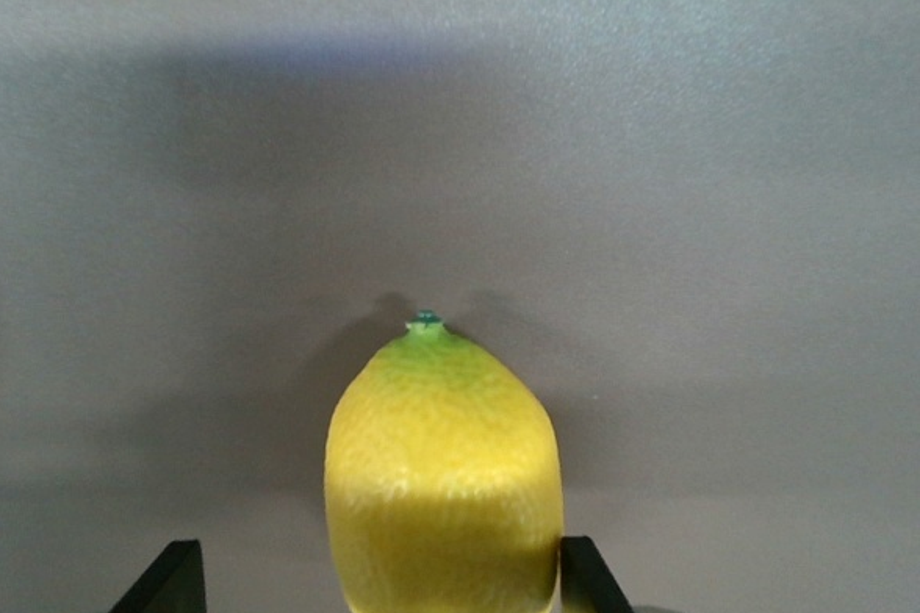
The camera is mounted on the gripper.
- horizontal and vertical fingertip correction for the lemon at pixel (443, 496): Right 1 centimeter, up 3 centimeters
